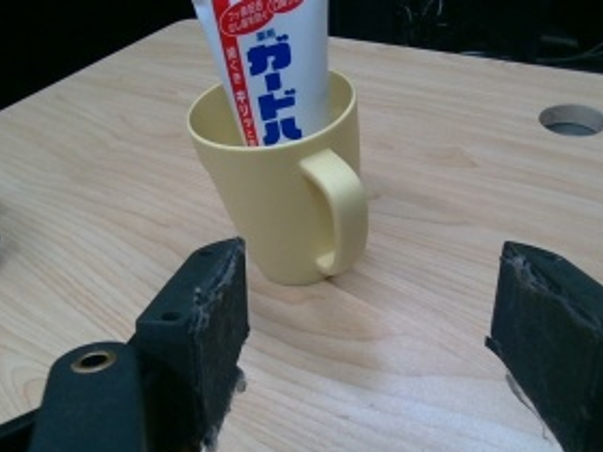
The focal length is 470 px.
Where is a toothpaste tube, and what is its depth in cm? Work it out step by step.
Position in the image: (265, 33)
Edge pixels: (219, 73), (325, 71)
Size in pixels = √((325 - 219)² + (73 - 71)²) = 106 px
Physical size ≈ 4.8 cm
Depth = focal length · physical size / size in pixels = 470 · 4.8 / 106 = 21.3 cm
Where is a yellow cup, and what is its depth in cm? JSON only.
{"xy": [291, 190], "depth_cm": 22.0}
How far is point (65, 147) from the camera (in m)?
0.441
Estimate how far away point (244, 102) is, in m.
0.220
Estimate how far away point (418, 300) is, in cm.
26.4
